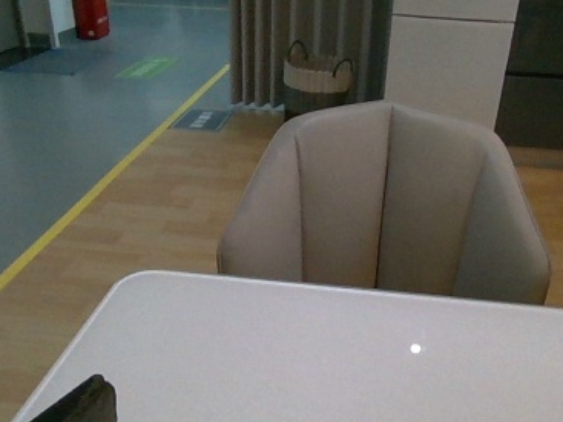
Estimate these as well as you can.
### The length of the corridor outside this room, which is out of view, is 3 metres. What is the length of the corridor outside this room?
The corridor is 3 metres long.

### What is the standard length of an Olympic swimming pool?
50 metres

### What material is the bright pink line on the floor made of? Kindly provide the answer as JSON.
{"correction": "The line on the floor is yellow, not bright pink.", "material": "cannot be determined with certainty from the photo"}

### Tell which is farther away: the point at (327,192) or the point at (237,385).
point at (327,192)

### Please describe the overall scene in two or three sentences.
A pale, glossy surface occupies the foreground, with a padded chair facing it from the far side. Behind the chair are a two-toned basket with dark handles, a hanging curtain and a pale cabinet-like unit. To the left, the wood-look floor gives way to a grey-blue floor along a coloured line.

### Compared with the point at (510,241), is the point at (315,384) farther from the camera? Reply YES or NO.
NO

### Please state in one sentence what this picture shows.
The picture shows an indoor area with a light-coloured tabletop in the foreground and an upholstered chair behind it.

